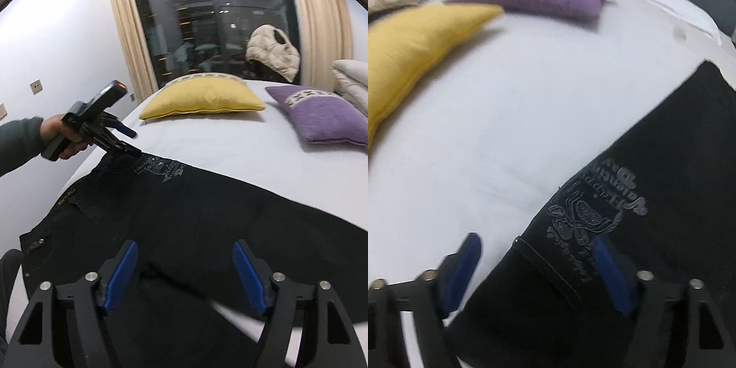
Find the real distance, not the image one, between the grey printed logo located at <592, 210> and point <409, 176>.
Options: 16 cm | 8 cm | 34 cm | 4 cm
=> 16 cm
Straight-line distance, point <519, 179> to point <460, 55>?
Options: 124 cm | 21 cm | 69 cm | 38 cm
=> 21 cm
Depth difference? point <460, 55> vs. the grey printed logo located at <592, 210>.
Options: 4 cm | 7 cm | 3 cm | 13 cm
=> 7 cm
How far does the camera sit from point <519, 179>?
Options: 15 cm | 4 cm | 7 cm
=> 15 cm
If I drew a straight line from point <385, 204> to point <490, 163>, how long would it be?
Options: 23 cm | 11 cm | 16 cm
=> 11 cm
Tell me the distance from the viewpoint to point <504, 105>.
Options: 9 cm | 33 cm | 17 cm
=> 17 cm
Tell me whether point <385, 204> is closer to the camera than point <511, 339>.
Options: No | Yes
=> No
